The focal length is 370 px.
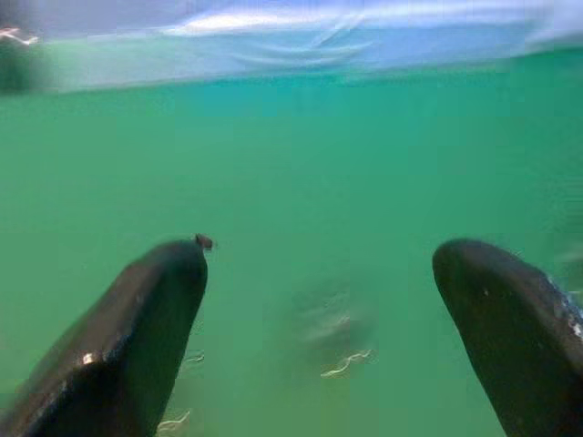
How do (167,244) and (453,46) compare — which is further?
(453,46)

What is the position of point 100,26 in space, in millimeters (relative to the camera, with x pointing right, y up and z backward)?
(-99, 98, -190)

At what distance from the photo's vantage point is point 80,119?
18.9 centimetres

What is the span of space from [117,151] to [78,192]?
29 mm

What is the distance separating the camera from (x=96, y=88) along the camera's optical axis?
0.624 feet

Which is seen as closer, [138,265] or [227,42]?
[138,265]

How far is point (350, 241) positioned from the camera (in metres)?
0.223

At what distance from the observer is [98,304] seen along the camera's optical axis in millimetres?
69

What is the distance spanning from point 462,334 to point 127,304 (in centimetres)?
7.4

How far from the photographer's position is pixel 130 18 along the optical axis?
0.632ft

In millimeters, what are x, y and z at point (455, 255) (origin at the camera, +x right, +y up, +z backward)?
(38, -9, -88)

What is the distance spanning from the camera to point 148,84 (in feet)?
0.640

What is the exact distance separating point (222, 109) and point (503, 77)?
0.182m

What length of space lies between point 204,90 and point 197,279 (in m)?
0.142

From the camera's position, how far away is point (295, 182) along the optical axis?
214mm

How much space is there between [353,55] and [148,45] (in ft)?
0.375

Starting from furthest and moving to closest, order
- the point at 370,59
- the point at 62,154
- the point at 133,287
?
1. the point at 370,59
2. the point at 62,154
3. the point at 133,287

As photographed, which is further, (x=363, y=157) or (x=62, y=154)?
(x=363, y=157)

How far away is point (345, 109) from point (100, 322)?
0.611 ft

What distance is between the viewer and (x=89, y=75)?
0.621ft

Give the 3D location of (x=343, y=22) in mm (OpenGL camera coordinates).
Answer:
(29, 115, -216)

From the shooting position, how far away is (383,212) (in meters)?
0.227

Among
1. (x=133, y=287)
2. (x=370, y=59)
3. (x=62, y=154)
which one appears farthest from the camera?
(x=370, y=59)
